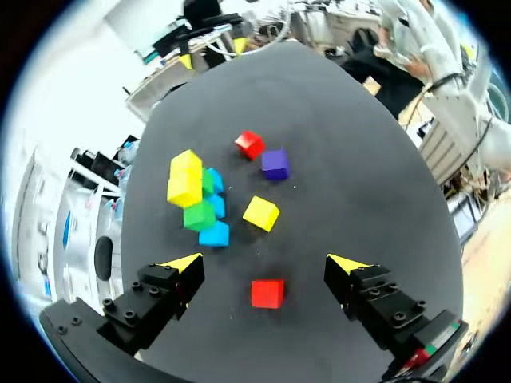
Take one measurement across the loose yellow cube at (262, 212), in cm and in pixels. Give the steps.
Physical span ≈ 3.3 cm
Edges: (255, 226), (268, 201)
Apparent span = √((268 − 255)² + (226 − 201)²) = 28 px
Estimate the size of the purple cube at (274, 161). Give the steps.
Physical span ≈ 4.4 cm
Edges: (273, 150), (277, 180)
Apparent span = √((277 − 273)² + (180 − 150)²) = 30 px
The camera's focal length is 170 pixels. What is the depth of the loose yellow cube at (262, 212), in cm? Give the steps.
Distance from the camera = focal length × physical span ÷ apparent span = 170 × 3.3 ÷ 28 = 20.0 cm
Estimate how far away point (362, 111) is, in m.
0.243
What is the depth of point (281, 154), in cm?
22.1
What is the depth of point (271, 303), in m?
0.155
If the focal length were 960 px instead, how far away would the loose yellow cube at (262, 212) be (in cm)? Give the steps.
Distance from the camera = focal length × physical span ÷ apparent span = 960 × 3.3 ÷ 28 = 113.1 cm
